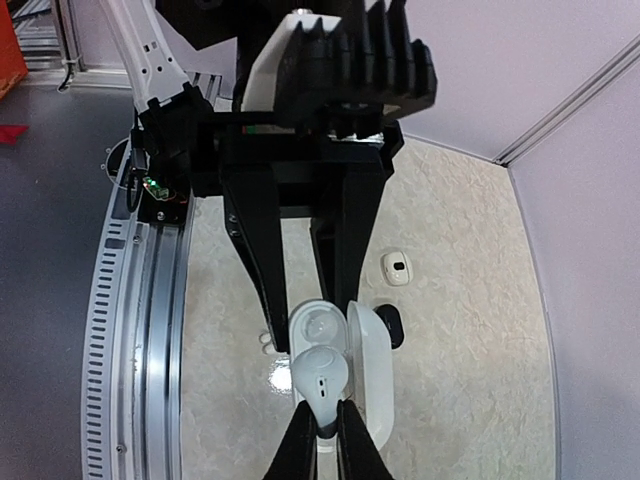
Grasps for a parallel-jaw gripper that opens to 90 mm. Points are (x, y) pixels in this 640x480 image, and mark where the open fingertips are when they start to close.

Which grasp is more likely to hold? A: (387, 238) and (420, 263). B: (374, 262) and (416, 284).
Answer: B

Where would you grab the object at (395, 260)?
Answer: [[380, 281], [412, 255]]

